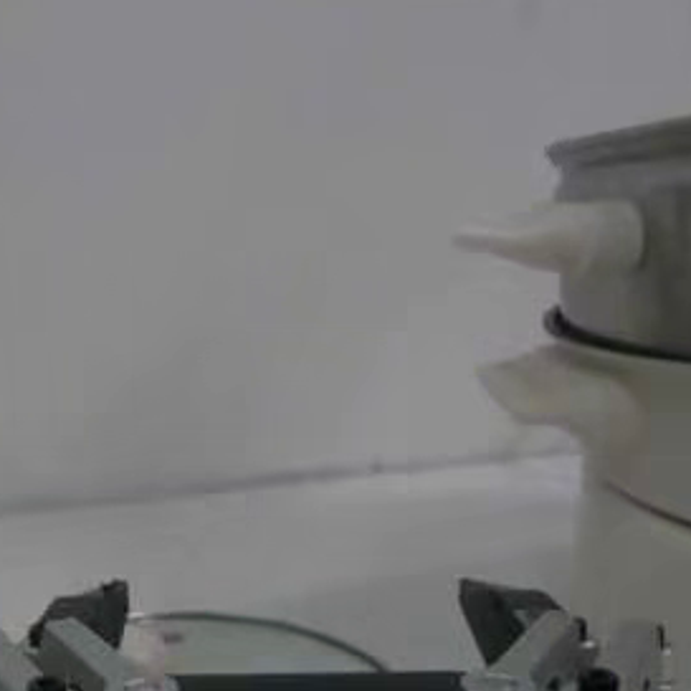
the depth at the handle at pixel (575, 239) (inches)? about 11.1 inches
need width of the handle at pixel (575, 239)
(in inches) about 0.9 inches
